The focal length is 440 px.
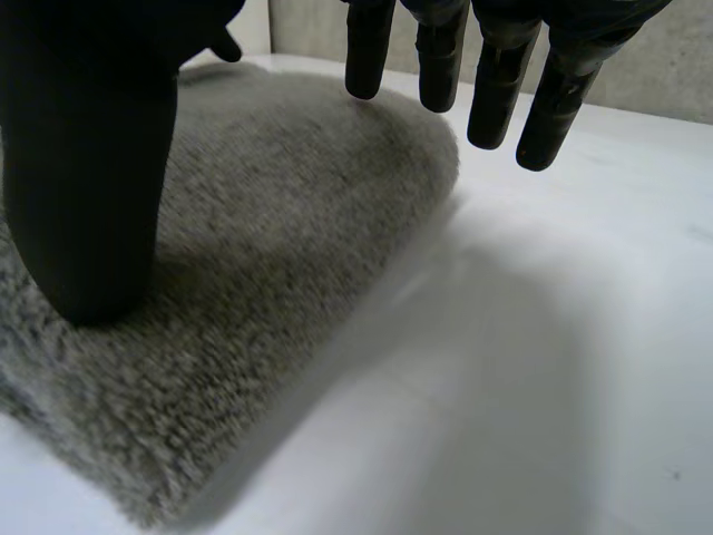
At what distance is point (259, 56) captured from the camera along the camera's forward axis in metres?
0.833

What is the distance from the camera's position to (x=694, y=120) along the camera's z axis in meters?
0.487

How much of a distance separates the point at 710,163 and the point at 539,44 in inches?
10.55

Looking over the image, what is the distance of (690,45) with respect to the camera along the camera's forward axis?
0.468 m

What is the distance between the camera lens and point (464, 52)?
0.632 m

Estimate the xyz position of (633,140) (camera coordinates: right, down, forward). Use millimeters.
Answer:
(283, -124, 439)

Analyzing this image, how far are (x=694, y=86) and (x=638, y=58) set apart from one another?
0.217 feet

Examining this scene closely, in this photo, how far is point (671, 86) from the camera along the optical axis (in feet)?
1.613

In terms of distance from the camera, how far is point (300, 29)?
2.679 feet

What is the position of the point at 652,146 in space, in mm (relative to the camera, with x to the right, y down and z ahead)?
(296, -116, 429)

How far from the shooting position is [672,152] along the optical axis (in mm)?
417

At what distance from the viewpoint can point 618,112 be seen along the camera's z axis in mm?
514

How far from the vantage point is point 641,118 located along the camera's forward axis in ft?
1.614

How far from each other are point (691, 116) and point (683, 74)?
0.155 feet

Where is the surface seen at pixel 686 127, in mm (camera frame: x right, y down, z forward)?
(361, -147, 470)
